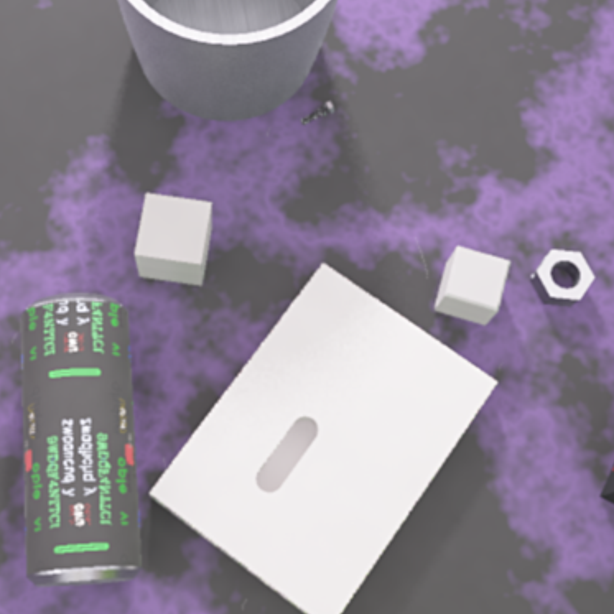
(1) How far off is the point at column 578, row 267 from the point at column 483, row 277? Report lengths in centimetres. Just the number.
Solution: 5.7
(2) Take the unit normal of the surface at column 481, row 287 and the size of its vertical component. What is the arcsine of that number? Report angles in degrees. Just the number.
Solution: 90
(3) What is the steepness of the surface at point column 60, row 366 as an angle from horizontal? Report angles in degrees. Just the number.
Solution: 10
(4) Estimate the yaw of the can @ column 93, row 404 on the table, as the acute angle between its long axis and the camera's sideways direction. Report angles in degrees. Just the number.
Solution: 84
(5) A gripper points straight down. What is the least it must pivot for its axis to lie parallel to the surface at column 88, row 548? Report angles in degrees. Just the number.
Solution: 79
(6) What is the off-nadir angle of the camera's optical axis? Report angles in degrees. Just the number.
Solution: 18
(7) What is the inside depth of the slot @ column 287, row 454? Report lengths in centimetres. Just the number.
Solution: 1.2
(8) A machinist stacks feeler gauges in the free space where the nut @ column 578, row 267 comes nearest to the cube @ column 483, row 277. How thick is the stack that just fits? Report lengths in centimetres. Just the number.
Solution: 1.8
